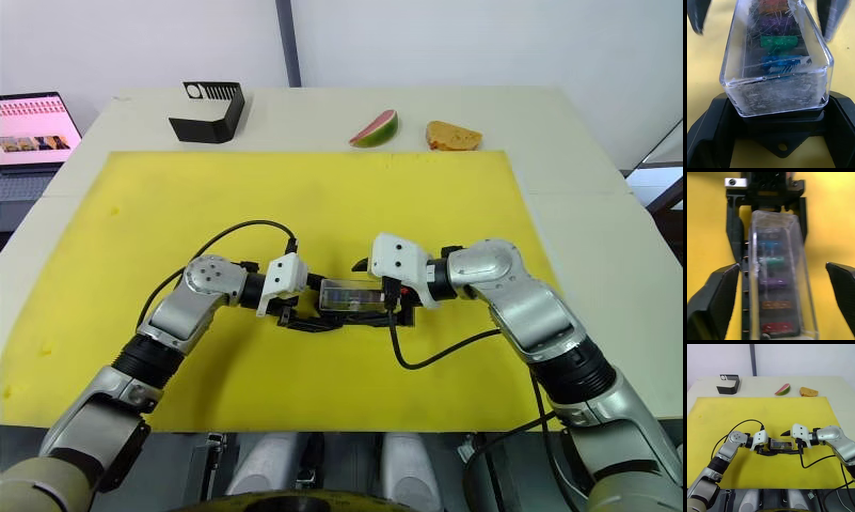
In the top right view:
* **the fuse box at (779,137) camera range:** 7.7 centimetres
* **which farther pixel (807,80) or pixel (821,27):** pixel (821,27)
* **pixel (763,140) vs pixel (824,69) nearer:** pixel (824,69)
